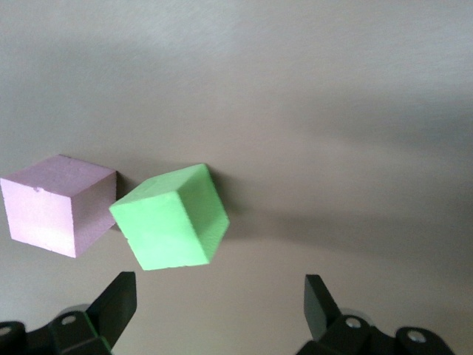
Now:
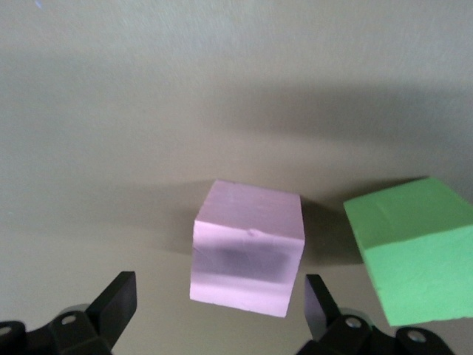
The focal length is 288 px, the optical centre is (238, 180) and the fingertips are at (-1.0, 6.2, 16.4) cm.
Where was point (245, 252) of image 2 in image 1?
[36, 204]
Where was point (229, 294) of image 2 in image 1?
[35, 237]
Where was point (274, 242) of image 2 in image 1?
[52, 198]
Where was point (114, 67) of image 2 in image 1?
out of view
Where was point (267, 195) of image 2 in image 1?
[85, 168]
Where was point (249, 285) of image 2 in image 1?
[46, 230]
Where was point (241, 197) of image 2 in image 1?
[60, 167]
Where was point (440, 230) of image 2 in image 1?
[154, 195]
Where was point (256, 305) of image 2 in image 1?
[55, 247]
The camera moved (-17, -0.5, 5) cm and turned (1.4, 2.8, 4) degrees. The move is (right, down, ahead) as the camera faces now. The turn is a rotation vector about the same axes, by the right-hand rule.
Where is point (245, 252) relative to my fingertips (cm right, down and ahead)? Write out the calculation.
Same point in image 1: (36, 204)
Lens distortion: small
Without the rotation = (36, 204) rotated by (-1.4, -2.8, -4) degrees = (16, 227)
Parallax in x = 16 − 245 = -229 px
Pixels from centre = 16 − 238 = -222 px
Depth = (focal length × move right − pixels from centre × move ahead) ÷ parallax = (288 × (-17) − (-222) × 5) ÷ (-229) = (-4896 − (-1110)) ÷ (-229) = -3786 ÷ (-229) = 16.5 cm
Right of the camera = (x − centre x) × depth ÷ focal length = (245 − 238) × 16.5 ÷ 288 = 0.4 cm
Down from the camera = (y − centre y) × depth ÷ focal length = (252 − 180) × 16.5 ÷ 288 = 4.1 cm
Offset = (right, down, depth) − fingertips = (0.4, 4.1, 16.5) − (-1.0, 6.2, 16.4) = (1.4, -2.1, 0.1) cm
Between the fingers? no
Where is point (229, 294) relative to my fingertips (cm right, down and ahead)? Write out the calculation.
Same point in image 1: (35, 237)
Lens distortion: small
Without the rotation = (35, 237) rotated by (-1.4, -2.8, -4) degrees = (17, 262)
Parallax in x = 17 − 229 = -212 px
Pixels from centre = 17 − 238 = -221 px
Depth = (focal length × move right − pixels from centre × move ahead) ÷ parallax = (288 × (-17) − (-221) × 5) ÷ (-212) = (-4896 − (-1105)) ÷ (-212) = -3791 ÷ (-212) = 17.9 cm
Right of the camera = (x − centre x) × depth ÷ focal length = (229 − 238) × 17.9 ÷ 288 = -0.6 cm
Down from the camera = (y − centre y) × depth ÷ focal length = (294 − 180) × 17.9 ÷ 288 = 7.1 cm
Offset = (right, down, depth) − fingertips = (-0.6, 7.1, 17.9) − (-1.0, 6.2, 16.4) = (0.4, 0.9, 1.5) cm
Between the fingers? maybe
